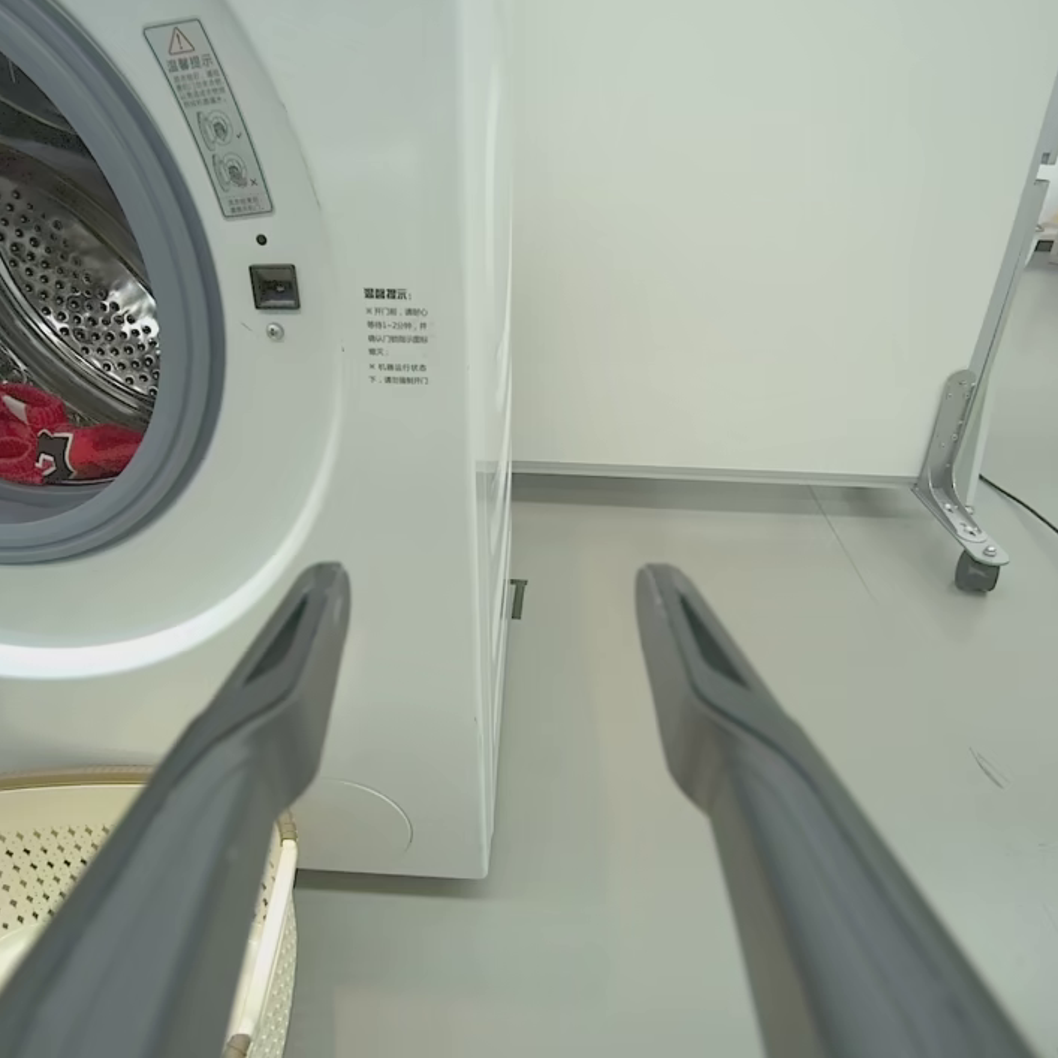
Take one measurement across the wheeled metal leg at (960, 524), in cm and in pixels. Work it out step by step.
Real size ~ 23.3 cm
Edge pixels: (941, 404), (972, 592)
Size in the image = sqrt((972 - 941)**2 + (592 - 404)**2) = 191 px
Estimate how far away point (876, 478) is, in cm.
95.6
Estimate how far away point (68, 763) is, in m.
0.480
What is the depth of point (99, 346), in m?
0.692
